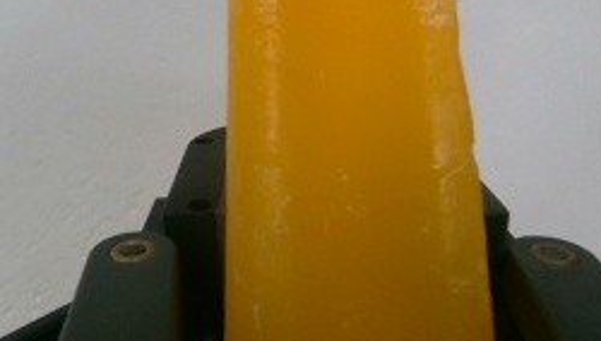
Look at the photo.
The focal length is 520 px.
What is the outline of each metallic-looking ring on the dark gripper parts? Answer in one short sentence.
Each ring has a rounded, oval outline.
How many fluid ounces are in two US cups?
16 fluid ounces
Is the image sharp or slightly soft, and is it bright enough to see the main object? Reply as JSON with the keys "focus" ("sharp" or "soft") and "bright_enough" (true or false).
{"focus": "soft", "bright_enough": true}
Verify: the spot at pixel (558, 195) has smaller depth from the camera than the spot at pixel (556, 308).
no
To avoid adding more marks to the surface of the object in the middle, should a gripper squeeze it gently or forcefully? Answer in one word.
Gently
